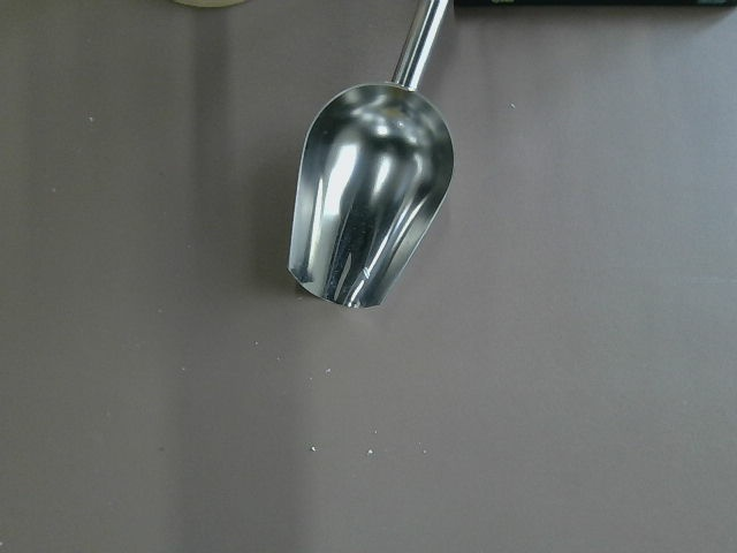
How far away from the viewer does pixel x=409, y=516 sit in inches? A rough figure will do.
The camera is 15 in from pixel x=409, y=516.

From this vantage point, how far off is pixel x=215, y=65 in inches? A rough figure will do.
I'd estimate 15 in.

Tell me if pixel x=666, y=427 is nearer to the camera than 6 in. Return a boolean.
false

